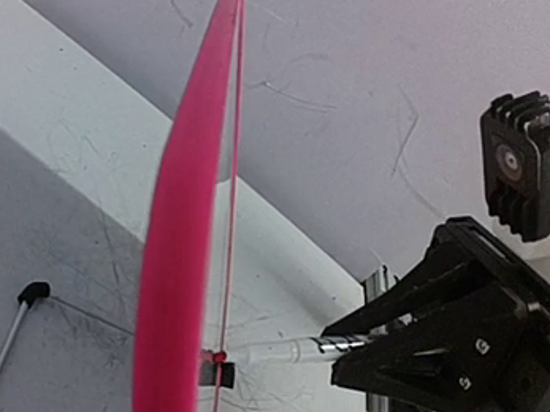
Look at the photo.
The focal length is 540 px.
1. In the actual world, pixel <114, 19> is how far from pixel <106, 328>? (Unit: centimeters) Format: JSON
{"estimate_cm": 46.3}
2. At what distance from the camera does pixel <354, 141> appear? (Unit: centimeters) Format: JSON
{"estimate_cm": 70.7}
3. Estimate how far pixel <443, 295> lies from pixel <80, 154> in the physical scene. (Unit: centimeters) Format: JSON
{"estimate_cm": 37.9}
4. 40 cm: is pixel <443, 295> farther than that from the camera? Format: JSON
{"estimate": false}
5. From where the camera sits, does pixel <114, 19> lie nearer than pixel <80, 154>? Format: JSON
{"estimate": false}
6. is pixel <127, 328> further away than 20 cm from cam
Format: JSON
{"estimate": true}
